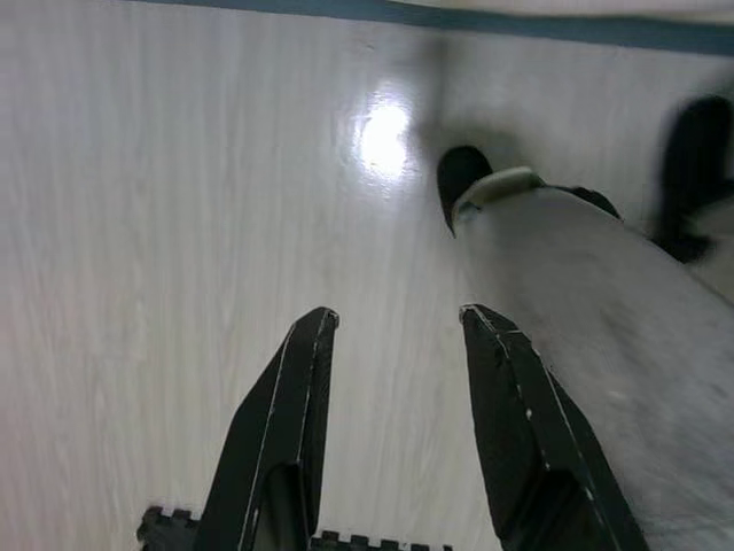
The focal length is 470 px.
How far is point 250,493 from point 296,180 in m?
0.599

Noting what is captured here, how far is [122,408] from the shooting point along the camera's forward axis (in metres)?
0.772

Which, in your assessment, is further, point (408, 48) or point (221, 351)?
point (221, 351)

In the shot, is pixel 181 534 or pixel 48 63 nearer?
pixel 48 63

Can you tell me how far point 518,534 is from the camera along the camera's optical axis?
0.252 ft

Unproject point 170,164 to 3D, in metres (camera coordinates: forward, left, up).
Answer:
(0.647, 0.278, 0.152)

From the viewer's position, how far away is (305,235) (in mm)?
655

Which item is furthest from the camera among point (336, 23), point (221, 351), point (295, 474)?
point (221, 351)

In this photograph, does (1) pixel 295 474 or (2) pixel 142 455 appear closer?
(1) pixel 295 474

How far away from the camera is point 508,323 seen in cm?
9.5

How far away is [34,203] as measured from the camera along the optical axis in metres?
0.689

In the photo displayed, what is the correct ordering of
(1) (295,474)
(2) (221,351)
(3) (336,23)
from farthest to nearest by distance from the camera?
(2) (221,351), (3) (336,23), (1) (295,474)

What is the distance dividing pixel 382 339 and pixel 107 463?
54.6cm

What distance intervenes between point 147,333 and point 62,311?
0.466 ft

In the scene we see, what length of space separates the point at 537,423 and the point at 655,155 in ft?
2.085

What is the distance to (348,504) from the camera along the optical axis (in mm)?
795

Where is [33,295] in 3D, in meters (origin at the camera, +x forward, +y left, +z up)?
(0.738, 0.534, -0.033)

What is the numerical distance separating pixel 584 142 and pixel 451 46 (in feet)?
0.667

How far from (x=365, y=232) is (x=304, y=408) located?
57.7 cm

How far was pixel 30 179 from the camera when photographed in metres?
0.678

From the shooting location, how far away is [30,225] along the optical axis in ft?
2.303

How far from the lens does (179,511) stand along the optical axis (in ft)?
2.772

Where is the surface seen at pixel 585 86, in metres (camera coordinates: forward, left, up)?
(0.569, -0.258, 0.228)
